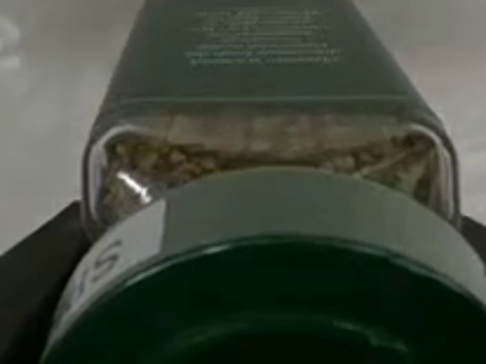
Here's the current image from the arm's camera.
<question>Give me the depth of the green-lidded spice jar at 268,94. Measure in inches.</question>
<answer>Looking through the camera, the green-lidded spice jar at 268,94 is about 3 in away.</answer>
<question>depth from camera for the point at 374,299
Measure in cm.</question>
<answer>The distance from the camera to the point at 374,299 is 6 cm.</answer>
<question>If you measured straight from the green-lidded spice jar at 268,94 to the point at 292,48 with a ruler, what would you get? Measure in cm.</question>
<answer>The distance separating the green-lidded spice jar at 268,94 and the point at 292,48 is roughly 2 cm.</answer>
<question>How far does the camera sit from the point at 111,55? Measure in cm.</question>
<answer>From where the picture was taken, the point at 111,55 is about 17 cm away.</answer>
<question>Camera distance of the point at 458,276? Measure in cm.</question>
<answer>The distance from the camera to the point at 458,276 is 7 cm.</answer>
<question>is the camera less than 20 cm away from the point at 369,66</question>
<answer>Yes</answer>
